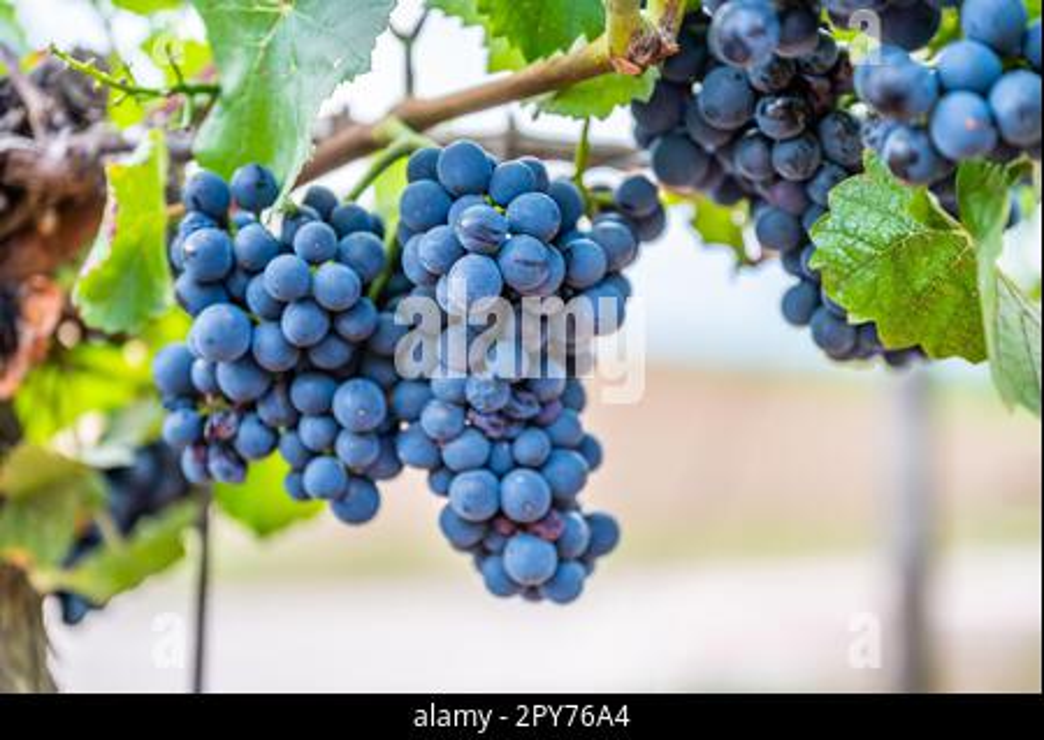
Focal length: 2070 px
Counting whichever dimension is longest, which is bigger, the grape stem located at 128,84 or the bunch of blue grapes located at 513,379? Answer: The bunch of blue grapes
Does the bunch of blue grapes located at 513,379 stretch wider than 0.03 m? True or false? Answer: True
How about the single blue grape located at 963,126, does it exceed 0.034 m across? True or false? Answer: False
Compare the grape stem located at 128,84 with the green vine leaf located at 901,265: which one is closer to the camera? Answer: The green vine leaf
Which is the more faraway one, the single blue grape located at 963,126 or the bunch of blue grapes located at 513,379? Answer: The bunch of blue grapes
